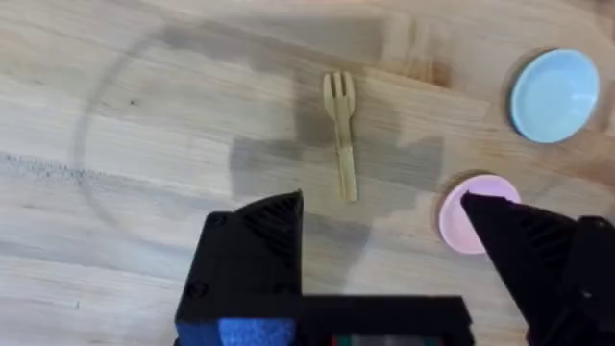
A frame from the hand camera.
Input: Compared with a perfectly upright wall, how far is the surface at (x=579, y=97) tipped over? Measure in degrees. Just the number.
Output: 69
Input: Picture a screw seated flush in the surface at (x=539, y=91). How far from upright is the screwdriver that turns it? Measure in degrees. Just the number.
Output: 1
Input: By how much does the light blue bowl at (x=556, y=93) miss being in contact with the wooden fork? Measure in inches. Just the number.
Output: 5
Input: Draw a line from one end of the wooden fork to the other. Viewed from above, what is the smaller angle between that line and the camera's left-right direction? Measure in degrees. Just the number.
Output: 87
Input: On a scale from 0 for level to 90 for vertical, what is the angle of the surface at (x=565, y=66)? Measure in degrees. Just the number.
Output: 22
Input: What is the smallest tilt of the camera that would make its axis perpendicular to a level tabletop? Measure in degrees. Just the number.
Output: 17
